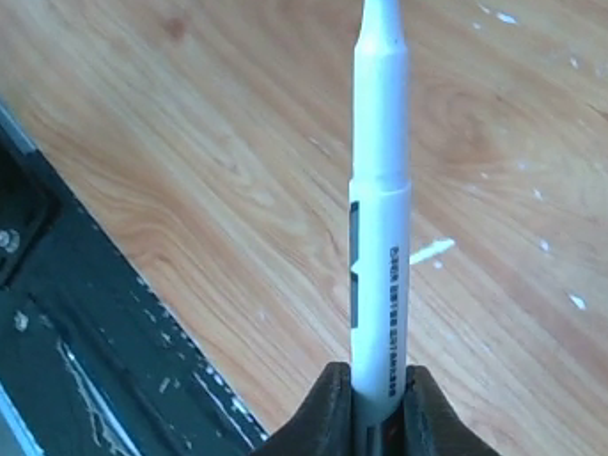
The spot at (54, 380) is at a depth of 41 centimetres.
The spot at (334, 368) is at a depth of 14 centimetres.
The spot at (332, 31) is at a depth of 34 centimetres.
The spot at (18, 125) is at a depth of 48 centimetres.
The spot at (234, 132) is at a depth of 37 centimetres.
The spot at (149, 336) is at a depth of 37 centimetres.
